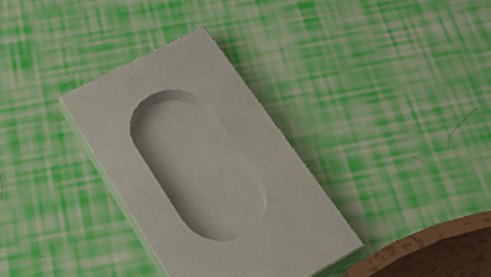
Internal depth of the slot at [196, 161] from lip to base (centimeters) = 0.7
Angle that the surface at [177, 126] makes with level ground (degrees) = 0
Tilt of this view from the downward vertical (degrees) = 29
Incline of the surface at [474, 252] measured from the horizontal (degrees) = 77
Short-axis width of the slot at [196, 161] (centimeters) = 2.7
